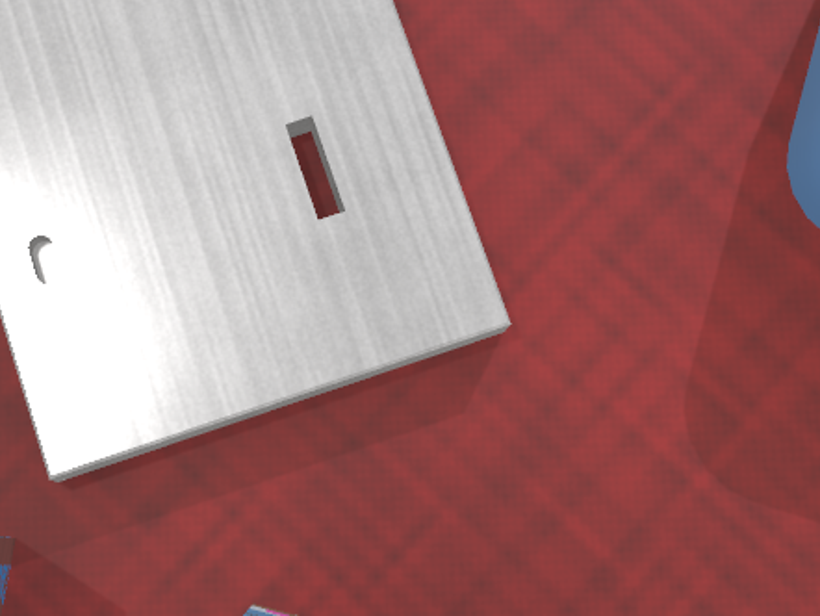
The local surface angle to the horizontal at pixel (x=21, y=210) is 0 degrees.
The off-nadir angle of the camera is 9 degrees.
